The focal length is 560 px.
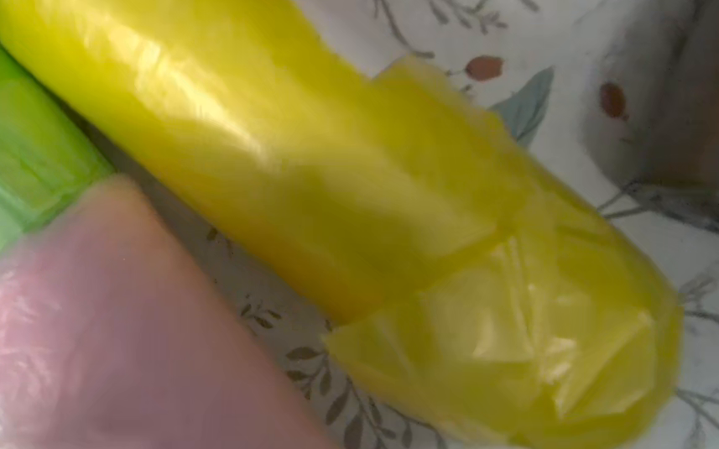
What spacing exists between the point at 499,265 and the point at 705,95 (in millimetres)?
63

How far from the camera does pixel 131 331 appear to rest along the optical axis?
0.317 feet

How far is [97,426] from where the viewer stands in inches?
3.57

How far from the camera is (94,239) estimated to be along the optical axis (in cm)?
9.8

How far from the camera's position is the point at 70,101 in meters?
0.107

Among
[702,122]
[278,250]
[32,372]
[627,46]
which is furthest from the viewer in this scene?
[627,46]

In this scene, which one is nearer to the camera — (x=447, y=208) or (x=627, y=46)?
(x=447, y=208)

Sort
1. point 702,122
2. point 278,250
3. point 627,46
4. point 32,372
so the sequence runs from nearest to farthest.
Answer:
point 32,372 → point 278,250 → point 702,122 → point 627,46

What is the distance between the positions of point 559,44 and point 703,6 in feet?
0.087

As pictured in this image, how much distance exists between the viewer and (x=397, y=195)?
0.350ft

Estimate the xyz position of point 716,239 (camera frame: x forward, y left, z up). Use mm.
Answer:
(173, -81, -5)

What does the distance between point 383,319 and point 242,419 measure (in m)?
0.031

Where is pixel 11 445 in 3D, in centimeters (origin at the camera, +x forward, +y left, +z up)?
(8.6, 6.1, -3.7)

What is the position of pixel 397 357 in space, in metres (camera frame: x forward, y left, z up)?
(0.106, -0.006, -0.022)

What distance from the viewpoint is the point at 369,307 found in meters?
0.106

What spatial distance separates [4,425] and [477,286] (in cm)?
8.7

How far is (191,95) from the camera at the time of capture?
0.333 ft

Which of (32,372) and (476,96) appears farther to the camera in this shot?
(476,96)

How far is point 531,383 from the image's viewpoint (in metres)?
0.111

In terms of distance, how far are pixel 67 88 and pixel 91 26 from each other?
1.4 cm

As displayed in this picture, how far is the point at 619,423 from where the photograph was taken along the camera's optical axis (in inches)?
4.40

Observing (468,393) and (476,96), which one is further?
(476,96)

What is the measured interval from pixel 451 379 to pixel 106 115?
7.9 cm
